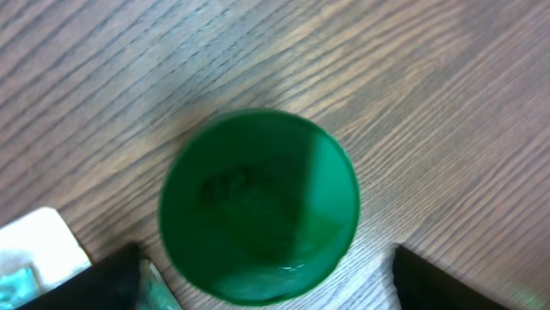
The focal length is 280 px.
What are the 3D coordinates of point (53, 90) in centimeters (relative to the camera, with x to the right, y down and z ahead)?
(-11.4, -3.3, 14.4)

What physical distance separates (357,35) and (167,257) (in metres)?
0.180

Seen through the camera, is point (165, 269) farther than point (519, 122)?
No

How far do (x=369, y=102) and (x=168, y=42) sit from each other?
0.126 metres

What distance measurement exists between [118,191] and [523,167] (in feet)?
0.960

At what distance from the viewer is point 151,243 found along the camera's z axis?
0.168 meters

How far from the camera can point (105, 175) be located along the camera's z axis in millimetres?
156

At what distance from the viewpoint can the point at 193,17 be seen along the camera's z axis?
15.1 cm

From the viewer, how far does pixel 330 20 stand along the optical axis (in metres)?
0.167

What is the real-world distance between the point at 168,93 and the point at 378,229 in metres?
0.167

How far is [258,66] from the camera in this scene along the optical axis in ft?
0.534

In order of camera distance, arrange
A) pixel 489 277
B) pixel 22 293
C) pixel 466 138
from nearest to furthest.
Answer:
pixel 22 293, pixel 466 138, pixel 489 277

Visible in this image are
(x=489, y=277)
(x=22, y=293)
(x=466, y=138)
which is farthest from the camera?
(x=489, y=277)

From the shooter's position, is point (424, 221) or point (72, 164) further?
point (424, 221)

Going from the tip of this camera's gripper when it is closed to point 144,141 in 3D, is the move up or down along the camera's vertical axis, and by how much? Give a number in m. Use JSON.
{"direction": "up", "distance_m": 0.042}

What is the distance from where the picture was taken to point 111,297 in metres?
0.069

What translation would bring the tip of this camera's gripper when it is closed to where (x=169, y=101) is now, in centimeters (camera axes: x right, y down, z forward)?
(-5.8, -6.4, 6.1)

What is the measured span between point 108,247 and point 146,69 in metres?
0.106

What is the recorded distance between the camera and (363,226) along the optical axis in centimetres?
19.7

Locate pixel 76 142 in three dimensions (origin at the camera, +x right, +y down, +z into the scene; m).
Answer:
(-0.106, -0.006, 0.150)

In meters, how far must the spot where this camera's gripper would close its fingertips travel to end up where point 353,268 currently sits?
0.131

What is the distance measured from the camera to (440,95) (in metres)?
0.191

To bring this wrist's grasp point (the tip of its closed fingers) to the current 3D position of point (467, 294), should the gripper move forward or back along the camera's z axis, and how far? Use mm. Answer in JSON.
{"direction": "back", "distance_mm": 33}

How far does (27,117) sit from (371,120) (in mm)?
197

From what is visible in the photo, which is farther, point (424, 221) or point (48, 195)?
point (424, 221)

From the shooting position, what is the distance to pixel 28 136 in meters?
0.145

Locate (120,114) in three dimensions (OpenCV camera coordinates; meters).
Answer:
(-0.083, -0.022, 0.152)
